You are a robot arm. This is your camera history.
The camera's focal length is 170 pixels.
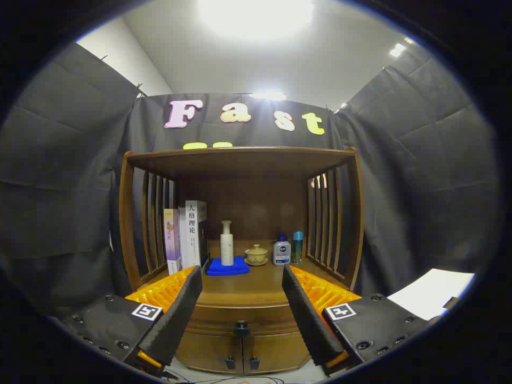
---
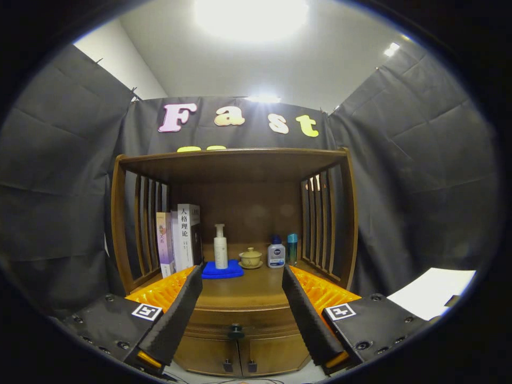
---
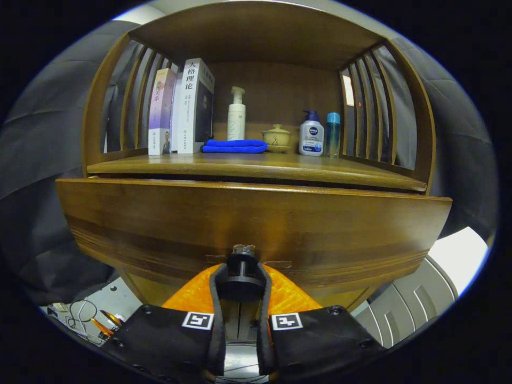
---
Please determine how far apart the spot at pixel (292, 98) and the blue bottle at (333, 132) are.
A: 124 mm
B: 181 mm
B: 181 mm
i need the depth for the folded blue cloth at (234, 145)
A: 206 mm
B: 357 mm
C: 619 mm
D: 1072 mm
B: 357 mm
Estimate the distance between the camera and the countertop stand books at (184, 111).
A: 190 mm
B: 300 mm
B: 300 mm
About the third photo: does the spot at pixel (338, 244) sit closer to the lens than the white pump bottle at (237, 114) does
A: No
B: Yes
B: Yes
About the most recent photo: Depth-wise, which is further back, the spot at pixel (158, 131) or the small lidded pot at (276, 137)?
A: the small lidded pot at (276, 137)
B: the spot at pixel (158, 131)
A: the small lidded pot at (276, 137)
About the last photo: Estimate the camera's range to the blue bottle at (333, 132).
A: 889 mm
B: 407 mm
B: 407 mm
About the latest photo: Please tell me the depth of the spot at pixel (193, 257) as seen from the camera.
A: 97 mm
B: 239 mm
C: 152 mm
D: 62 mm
C: 152 mm
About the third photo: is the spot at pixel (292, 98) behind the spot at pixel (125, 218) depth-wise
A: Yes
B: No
A: Yes
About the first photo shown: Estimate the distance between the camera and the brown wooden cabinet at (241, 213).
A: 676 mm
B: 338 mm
A: 676 mm
